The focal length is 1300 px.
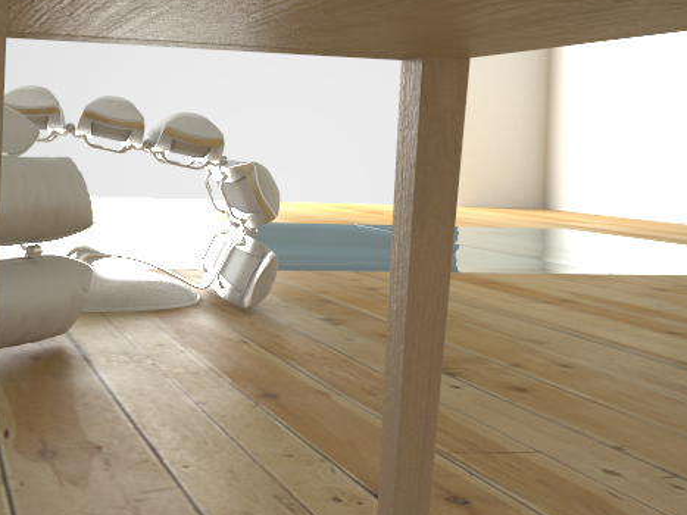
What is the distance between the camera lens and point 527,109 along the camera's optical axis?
30.5 feet

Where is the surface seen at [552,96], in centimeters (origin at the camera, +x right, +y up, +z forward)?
(148, 114, 926)

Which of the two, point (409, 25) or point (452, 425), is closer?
point (409, 25)

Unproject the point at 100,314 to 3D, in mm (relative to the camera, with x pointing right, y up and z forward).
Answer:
(-465, -108, 2496)

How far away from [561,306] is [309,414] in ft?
4.73

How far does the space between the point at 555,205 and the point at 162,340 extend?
7.28 m

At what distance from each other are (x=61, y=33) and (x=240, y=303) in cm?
180

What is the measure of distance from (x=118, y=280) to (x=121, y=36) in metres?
1.88

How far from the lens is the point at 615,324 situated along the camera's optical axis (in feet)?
8.79

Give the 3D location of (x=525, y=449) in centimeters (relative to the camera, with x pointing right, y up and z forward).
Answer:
(20, -21, 148)

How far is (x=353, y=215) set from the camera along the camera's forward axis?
7144 millimetres

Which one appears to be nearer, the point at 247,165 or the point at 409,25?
the point at 409,25

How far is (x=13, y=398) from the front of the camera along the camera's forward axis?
164 centimetres

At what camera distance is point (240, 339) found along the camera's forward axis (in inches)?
88.3

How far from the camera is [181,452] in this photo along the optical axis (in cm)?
139

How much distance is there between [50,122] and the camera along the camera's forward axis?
98.3 inches

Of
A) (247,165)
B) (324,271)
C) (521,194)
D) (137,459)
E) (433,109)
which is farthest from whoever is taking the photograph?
(521,194)

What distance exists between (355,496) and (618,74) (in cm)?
749

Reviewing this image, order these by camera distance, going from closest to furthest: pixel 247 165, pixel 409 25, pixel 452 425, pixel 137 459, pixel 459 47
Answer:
1. pixel 409 25
2. pixel 459 47
3. pixel 137 459
4. pixel 452 425
5. pixel 247 165

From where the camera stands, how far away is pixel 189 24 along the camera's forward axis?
0.71 metres

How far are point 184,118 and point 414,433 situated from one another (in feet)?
5.56

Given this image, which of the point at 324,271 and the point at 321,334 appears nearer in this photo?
the point at 321,334

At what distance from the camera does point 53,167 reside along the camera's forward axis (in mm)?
1973
